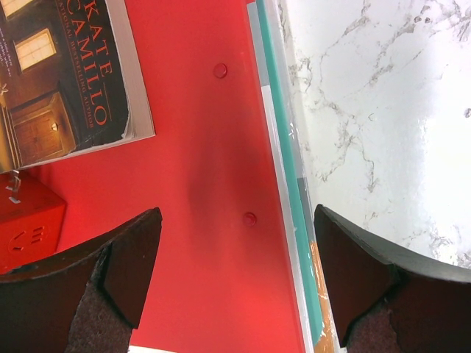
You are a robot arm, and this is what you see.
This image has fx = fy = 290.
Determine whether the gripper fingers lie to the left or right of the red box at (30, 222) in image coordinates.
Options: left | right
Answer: right
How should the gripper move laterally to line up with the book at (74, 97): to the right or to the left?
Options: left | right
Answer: left
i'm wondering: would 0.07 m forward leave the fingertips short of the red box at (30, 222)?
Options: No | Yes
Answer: No
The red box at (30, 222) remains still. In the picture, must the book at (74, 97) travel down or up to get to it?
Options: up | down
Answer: down
